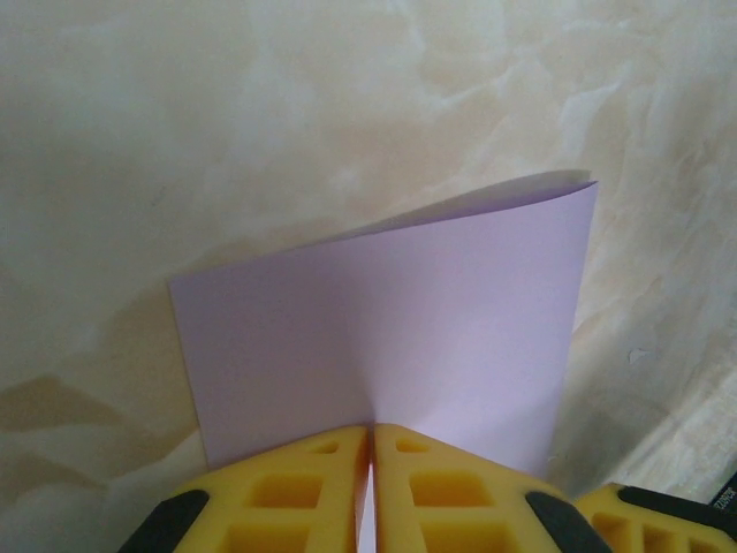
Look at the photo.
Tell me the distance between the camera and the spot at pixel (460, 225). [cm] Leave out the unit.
8.8
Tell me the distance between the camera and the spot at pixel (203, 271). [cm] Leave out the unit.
6.2
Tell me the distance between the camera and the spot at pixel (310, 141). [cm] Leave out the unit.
6.5
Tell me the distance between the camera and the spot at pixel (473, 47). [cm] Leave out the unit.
7.6
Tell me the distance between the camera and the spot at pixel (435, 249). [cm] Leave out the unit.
8.7
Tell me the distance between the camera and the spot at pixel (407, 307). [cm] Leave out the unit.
8.7
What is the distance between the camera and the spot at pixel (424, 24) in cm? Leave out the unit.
7.0
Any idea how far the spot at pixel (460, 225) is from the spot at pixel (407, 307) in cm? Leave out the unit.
1.9
